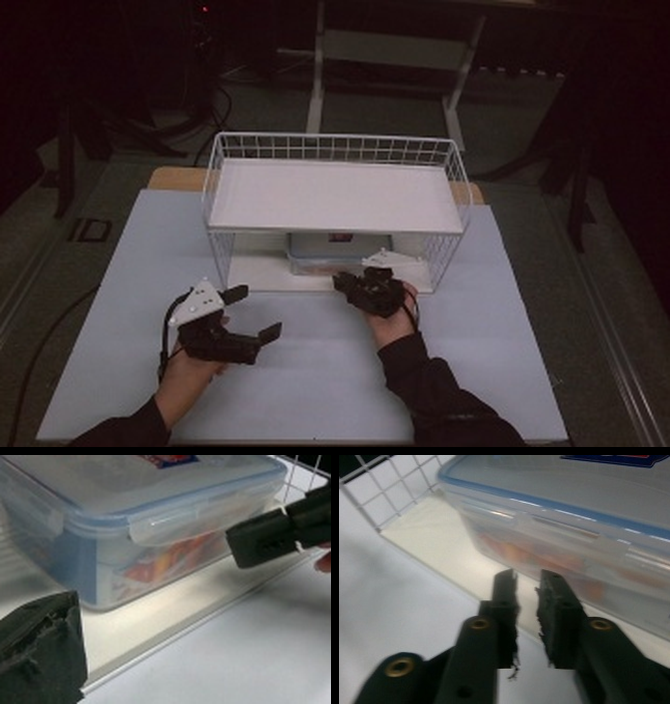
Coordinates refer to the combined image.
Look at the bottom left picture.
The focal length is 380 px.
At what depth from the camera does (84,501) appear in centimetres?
21.9

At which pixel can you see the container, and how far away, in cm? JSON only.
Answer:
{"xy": [132, 497], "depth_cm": 22.8}

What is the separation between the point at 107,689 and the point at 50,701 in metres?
0.138

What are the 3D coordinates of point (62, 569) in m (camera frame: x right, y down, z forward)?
(-0.062, -0.006, 0.249)

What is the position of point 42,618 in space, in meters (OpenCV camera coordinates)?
(-0.024, 0.008, 0.082)

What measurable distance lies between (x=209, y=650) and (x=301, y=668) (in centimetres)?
6.2

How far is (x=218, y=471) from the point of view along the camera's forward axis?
10.67 inches

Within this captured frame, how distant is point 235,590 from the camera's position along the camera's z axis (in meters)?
0.279

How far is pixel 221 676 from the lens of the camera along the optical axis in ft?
0.742

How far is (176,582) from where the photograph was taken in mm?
278

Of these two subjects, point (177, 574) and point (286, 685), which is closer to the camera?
point (286, 685)

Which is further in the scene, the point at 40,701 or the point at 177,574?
the point at 177,574

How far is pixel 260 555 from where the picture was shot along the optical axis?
0.238 meters

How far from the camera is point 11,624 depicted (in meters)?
0.081

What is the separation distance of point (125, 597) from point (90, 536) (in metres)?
0.054

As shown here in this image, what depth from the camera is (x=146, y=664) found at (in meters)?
0.230

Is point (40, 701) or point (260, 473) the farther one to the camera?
point (260, 473)

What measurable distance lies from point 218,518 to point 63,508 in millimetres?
103
